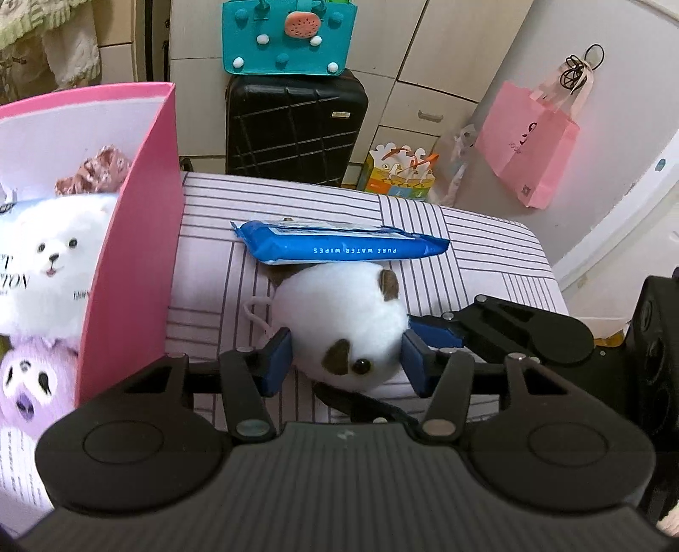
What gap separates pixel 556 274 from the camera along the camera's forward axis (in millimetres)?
739

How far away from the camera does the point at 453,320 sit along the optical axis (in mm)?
182

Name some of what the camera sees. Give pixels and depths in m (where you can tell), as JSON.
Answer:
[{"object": "pink box", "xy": [132, 254], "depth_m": 0.118}, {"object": "white plush toy", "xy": [343, 322], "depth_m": 0.145}, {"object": "blue wipes pack", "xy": [339, 244], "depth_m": 0.172}, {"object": "thin cord", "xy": [255, 311]}, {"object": "striped cloth", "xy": [466, 237], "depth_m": 0.314}]

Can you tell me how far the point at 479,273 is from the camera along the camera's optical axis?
290mm

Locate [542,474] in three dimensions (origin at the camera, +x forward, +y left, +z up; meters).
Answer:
(0.038, -0.035, -0.038)

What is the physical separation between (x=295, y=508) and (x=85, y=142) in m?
0.25

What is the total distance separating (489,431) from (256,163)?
0.86 m

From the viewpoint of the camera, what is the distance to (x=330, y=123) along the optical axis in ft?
2.50

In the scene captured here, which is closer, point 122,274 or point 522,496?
point 522,496

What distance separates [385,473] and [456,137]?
47.10 inches

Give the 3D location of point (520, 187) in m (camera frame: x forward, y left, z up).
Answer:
(0.743, -0.476, 0.198)

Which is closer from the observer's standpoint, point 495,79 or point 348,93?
point 348,93

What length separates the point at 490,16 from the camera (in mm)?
696

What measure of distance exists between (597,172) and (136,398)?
866mm

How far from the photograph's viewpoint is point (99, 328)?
0.268 feet

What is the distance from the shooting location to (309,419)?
0.585ft

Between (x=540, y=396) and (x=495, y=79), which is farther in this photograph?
(x=495, y=79)

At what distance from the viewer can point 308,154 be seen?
2.731ft
